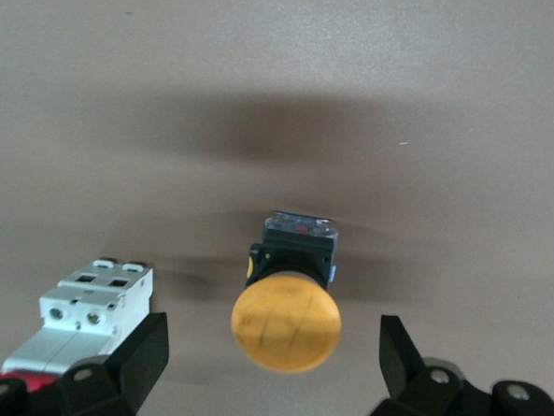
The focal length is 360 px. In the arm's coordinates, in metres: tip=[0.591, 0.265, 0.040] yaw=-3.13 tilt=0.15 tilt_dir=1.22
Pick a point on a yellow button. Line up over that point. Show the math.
Yellow button: at (285, 322)
Where the gripper would land: (285, 278)
Error right in the picture ≈ 0.007 m
Error up in the picture ≈ 0.026 m (as if seen from straight overhead; perspective puts the point's pixel below the landing spot)
Picture right, in the arm's axes = (cos(yaw), sin(yaw)) = (cos(-3.13), sin(-3.13)) = (-1.000, -0.012)
Picture up, in the arm's axes = (-sin(yaw), cos(yaw)) = (0.012, -1.000)
Move = error right * picture right + error up * picture up = 0.007 * (-1.000, -0.012) + 0.026 * (0.012, -1.000) = (-0.007, -0.026) m
New position = tip + move = (0.591, 0.265) + (-0.007, -0.026) = (0.584, 0.239) m
Length of the move = sqrt((-0.007)^2 + (-0.026)^2) = 0.027 m
Lined up before the move (within 0.02 m)? 0.027 >= 0.02, so no
